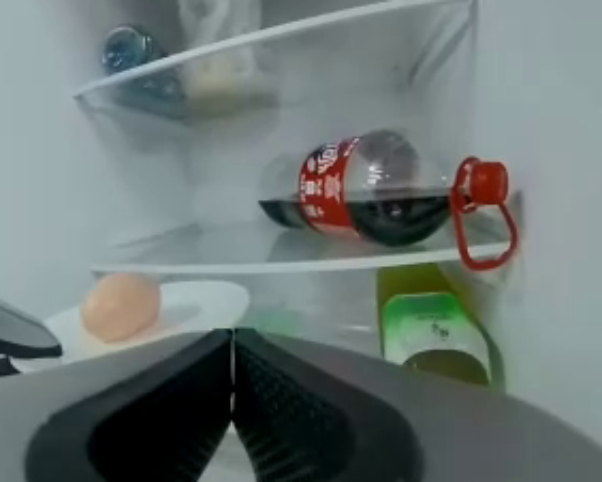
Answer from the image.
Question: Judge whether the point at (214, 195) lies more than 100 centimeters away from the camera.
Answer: nope

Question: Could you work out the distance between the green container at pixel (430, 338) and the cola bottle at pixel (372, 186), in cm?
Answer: The Euclidean distance from the green container at pixel (430, 338) to the cola bottle at pixel (372, 186) measures 13.4 centimeters.

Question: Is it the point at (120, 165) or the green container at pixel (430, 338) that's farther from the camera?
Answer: Between the point at (120, 165) and the green container at pixel (430, 338), the more distant from the lens is the point at (120, 165).

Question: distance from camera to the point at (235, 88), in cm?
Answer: From the viewpoint of this photo, the point at (235, 88) is 38.3 centimeters away.

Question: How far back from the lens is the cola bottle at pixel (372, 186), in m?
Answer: The camera is separated from the cola bottle at pixel (372, 186) by 0.265 meters.

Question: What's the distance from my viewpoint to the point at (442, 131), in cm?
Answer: The camera sees the point at (442, 131) at a depth of 37.3 centimeters.

